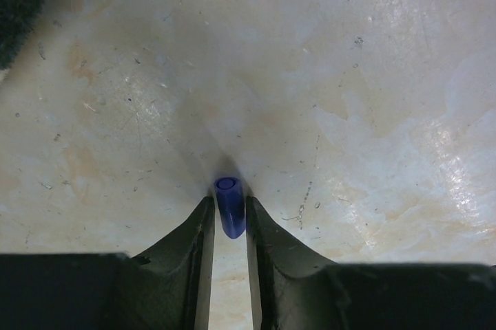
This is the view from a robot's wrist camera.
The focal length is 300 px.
[request] L/R offset to the small purple pen cap near 228,185 from the tips?
[reply] left: 1 mm
[request] What's the depth of the small purple pen cap near 228,185 in this frame?
[reply] 138 mm
